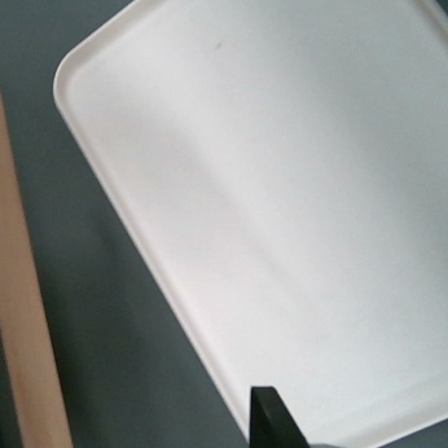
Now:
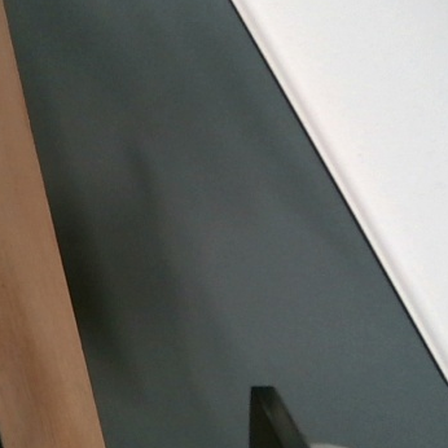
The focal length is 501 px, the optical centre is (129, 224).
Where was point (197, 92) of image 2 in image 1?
[51, 203]
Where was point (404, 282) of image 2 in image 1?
[209, 353]
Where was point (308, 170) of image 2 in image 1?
[135, 264]
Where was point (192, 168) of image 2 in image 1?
[48, 263]
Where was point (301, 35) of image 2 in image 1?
[124, 161]
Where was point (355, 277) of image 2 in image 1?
[174, 350]
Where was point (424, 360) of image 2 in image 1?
[230, 418]
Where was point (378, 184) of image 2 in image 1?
[185, 274]
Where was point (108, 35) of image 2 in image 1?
out of view
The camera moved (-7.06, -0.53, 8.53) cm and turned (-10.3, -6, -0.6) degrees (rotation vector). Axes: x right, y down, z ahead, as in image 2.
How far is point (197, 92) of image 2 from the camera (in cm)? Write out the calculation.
Same point in image 1: (51, 203)
Lens distortion: small
With the camera's turn undone = (51, 203) rotated by (10.3, 6, 0.6) degrees = (104, 111)
Parallax in x = 104 - 197 = -93 px
Pixels from centre = 104 - 129 = -25 px
Depth = (focal length × move right - pixels from centre × move ahead) / parallax = (501 × (-7.06) - (-25) × 8.53) / (-93) = (-3537.06 - (-213.25)) / (-93) = -3323.81 / (-93) = 35.7 cm
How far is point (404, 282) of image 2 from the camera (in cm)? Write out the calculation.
Same point in image 1: (209, 353)
Lens distortion: small
With the camera's turn undone = (209, 353) rotated by (10.3, 6, 0.6) degrees = (260, 263)
Parallax in x = 260 - 404 = -144 px
Pixels from centre = 260 - 129 = 131 px
Depth = (focal length × move right - pixels from centre × move ahead) / parallax = (501 × (-7.06) - 131 × 8.53) / (-144) = (-3537.06 - 1117.43) / (-144) = -4654.49 / (-144) = 32.3 cm
